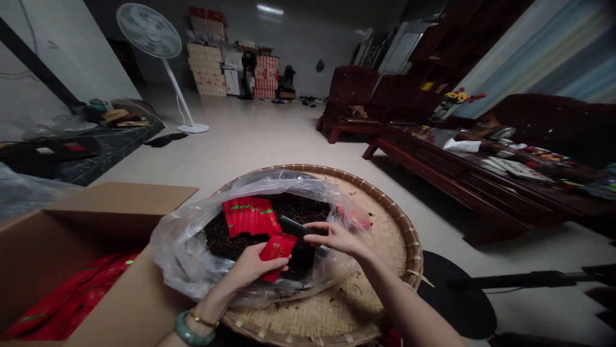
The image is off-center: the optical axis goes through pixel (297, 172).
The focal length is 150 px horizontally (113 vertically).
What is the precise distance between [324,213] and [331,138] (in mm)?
1816

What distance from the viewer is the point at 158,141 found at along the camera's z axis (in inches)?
60.59

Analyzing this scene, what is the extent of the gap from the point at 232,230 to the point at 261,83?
5031mm

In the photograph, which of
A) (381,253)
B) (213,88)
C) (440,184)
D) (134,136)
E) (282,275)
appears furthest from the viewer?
(213,88)

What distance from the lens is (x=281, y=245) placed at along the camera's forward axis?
314 millimetres

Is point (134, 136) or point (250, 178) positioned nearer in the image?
point (250, 178)

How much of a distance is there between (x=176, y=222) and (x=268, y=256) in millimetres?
252

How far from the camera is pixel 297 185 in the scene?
1.452 feet

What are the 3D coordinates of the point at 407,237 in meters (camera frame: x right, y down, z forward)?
(0.349, 0.271, 0.474)

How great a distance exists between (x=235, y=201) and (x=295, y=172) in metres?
0.231

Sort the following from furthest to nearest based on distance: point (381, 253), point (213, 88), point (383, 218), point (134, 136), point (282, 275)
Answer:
point (213, 88) → point (134, 136) → point (383, 218) → point (381, 253) → point (282, 275)

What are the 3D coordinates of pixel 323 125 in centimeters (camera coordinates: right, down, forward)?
(39.4, -96.8, 228.6)

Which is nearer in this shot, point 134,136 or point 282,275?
point 282,275

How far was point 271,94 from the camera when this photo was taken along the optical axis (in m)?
4.173

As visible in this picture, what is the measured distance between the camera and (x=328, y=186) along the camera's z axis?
0.442 metres

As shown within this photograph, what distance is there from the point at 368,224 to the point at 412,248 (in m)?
0.160

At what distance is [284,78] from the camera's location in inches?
175.19

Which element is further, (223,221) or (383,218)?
(383,218)

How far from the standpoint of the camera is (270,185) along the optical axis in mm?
411

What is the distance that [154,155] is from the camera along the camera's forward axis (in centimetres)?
132.8

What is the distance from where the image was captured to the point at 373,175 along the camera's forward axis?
1.735m

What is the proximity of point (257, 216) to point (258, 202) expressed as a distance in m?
0.052

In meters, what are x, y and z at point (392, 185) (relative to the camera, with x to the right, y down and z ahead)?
(1.023, 0.176, 1.615)
